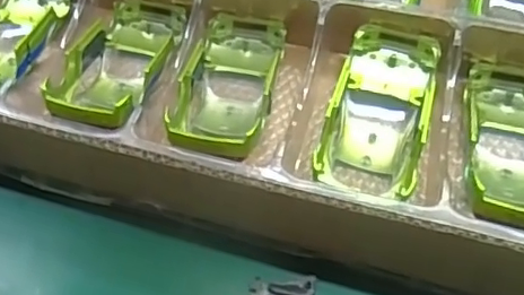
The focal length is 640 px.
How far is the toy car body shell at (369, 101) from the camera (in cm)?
37.8
